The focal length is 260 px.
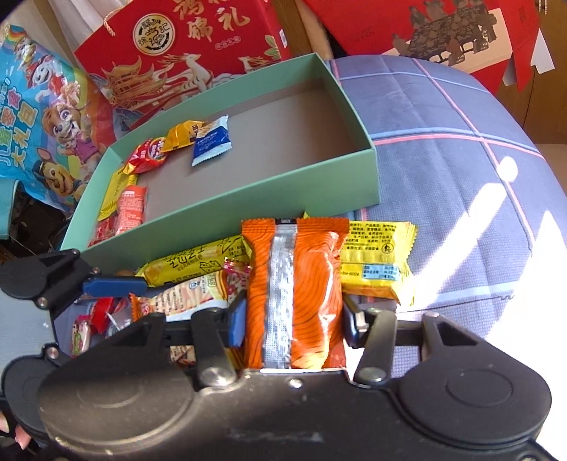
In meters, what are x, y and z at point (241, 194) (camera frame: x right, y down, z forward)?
(-0.037, -0.029, 0.185)

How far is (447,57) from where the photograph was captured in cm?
36.5

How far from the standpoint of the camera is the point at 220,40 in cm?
28.5

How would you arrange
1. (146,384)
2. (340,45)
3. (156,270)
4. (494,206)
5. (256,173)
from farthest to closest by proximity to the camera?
(340,45)
(256,173)
(156,270)
(494,206)
(146,384)

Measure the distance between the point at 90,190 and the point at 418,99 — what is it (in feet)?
1.605

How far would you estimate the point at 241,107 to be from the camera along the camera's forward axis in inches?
14.07

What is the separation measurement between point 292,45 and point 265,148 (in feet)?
0.903

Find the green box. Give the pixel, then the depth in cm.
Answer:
(227, 213), 19.9 cm

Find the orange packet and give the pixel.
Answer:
(294, 277)

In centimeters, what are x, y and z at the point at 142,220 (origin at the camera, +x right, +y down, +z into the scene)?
(-18.7, -1.7, 28.7)

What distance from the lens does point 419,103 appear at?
273 millimetres

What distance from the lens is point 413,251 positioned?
0.179 metres

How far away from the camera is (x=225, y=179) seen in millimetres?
283

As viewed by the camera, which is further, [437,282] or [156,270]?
[156,270]

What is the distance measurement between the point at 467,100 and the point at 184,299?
422 mm

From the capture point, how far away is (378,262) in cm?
16.3

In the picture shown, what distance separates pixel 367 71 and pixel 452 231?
1.011ft

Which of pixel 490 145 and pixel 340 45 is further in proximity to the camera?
pixel 340 45

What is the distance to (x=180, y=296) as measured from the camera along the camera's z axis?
0.598ft
